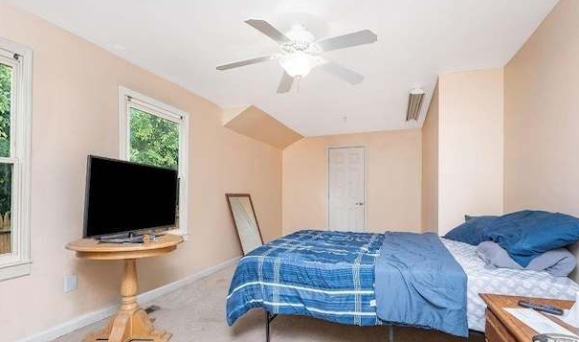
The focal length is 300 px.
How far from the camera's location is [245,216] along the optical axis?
502 cm

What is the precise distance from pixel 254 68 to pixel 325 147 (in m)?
3.44

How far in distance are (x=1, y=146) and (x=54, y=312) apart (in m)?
1.31

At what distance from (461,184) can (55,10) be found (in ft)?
12.9

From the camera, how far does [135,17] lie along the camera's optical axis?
7.46 ft

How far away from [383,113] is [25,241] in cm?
459

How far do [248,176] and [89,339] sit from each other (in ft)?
10.8

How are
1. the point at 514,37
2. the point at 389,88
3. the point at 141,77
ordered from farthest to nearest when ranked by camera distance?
the point at 389,88 > the point at 141,77 > the point at 514,37

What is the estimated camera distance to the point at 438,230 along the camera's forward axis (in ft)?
10.9

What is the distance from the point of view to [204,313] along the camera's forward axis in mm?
2851

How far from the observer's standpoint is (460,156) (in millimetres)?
3220

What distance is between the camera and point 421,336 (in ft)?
7.82

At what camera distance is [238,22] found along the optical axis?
2.31 meters

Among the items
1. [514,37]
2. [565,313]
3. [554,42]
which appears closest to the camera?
[565,313]

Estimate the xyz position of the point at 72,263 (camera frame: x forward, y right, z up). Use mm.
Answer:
(2493, -1784, -762)

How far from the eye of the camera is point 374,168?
19.7 ft

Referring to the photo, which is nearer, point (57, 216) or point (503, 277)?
point (503, 277)

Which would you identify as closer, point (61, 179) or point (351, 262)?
point (351, 262)

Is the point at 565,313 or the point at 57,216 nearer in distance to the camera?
the point at 565,313

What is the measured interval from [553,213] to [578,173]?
0.31 metres

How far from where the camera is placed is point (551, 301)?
1429mm

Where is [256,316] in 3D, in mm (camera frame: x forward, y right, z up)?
(2807, -303, -1353)

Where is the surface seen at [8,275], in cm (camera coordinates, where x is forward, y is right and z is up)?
(208, -192, -71)
